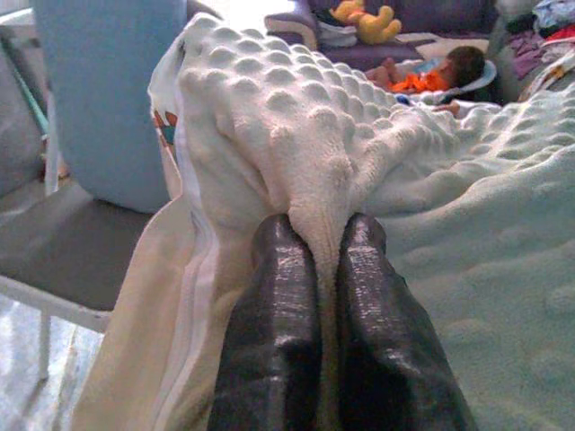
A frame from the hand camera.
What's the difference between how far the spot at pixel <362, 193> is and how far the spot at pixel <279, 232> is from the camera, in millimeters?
22 mm
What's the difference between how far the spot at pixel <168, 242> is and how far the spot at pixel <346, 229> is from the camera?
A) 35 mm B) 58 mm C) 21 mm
A
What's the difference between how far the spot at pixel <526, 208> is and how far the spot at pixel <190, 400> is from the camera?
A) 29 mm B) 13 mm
A
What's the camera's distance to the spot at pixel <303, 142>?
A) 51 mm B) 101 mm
B
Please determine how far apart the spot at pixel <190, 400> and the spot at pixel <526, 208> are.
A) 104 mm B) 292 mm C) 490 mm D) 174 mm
A
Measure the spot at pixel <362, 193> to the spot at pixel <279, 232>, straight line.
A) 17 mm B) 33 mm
B
